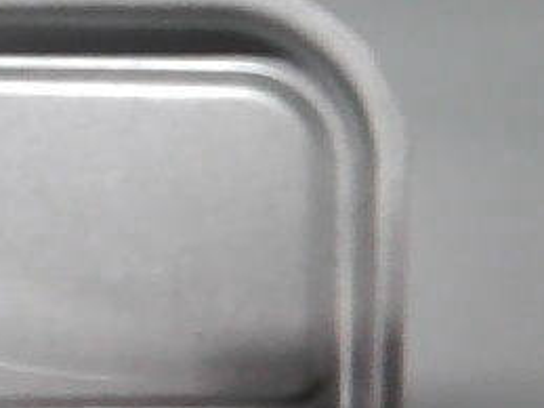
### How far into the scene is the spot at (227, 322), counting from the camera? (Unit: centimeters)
12.2 cm

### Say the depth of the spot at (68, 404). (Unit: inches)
4.9 in

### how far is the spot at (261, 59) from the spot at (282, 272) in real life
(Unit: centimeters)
2.4 cm

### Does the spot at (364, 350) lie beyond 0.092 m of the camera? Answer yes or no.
Yes

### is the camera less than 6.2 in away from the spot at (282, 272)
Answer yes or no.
Yes

